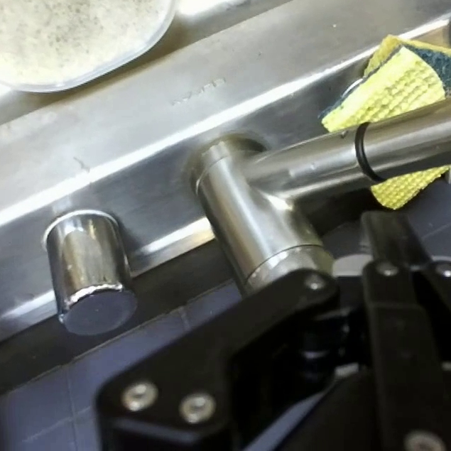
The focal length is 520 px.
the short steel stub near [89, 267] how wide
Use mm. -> 42 mm.
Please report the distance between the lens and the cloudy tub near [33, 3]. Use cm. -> 31.5 cm.
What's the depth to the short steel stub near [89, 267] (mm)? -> 293 mm.
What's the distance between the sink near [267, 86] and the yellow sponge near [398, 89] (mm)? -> 84 mm.
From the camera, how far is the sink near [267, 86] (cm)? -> 33.5 cm.
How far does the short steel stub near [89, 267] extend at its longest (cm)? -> 7.7 cm.
